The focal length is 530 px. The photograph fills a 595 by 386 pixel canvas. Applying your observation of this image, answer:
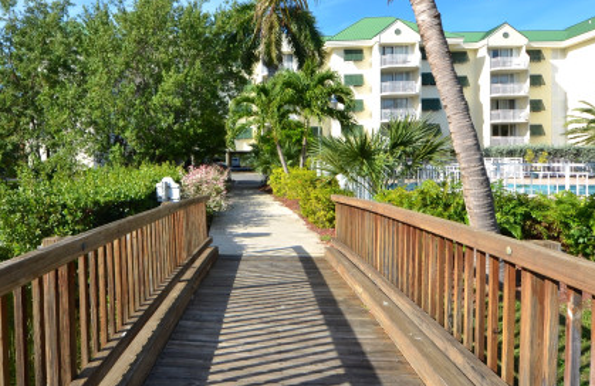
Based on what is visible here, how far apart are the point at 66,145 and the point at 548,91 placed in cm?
3943

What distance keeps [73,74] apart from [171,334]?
2067 centimetres

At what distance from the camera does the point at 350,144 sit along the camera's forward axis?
45.4 feet

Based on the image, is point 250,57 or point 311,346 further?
point 250,57

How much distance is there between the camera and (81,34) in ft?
74.0

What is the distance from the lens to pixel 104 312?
10.8ft

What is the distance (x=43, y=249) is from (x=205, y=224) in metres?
6.07

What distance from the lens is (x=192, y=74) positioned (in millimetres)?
21751

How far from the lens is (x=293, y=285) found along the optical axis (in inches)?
259

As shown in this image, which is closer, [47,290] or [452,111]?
[47,290]

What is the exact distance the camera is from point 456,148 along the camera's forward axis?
20.5 feet

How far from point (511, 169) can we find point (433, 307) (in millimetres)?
14080

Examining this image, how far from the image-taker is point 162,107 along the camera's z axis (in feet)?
67.4

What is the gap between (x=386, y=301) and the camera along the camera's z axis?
4909mm

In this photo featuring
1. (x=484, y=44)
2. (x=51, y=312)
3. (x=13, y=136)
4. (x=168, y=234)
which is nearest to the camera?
(x=51, y=312)

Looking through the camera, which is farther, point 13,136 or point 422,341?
point 13,136

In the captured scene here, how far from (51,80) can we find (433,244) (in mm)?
21041

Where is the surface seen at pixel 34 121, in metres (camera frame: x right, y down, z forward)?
(-10.51, -2.85, 20.01)

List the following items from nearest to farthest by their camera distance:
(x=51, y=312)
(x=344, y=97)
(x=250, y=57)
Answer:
1. (x=51, y=312)
2. (x=344, y=97)
3. (x=250, y=57)

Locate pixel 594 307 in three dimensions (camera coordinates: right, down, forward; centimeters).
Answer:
(106, 40, 218)

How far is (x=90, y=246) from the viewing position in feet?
9.60

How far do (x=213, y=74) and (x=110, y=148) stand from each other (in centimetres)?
708

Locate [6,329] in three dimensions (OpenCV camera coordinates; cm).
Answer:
(-118, 56, 209)
